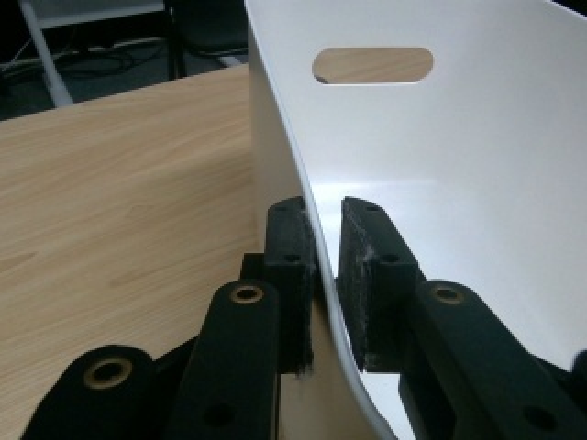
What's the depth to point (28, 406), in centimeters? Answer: 19.6 cm or so.
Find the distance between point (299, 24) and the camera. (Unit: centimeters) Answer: 25.5 cm or so.
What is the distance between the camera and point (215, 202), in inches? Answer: Depth: 12.3 in.
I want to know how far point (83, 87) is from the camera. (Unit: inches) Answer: Approximately 64.5 in.
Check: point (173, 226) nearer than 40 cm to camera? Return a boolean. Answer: true
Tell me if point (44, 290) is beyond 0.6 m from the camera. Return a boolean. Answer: false
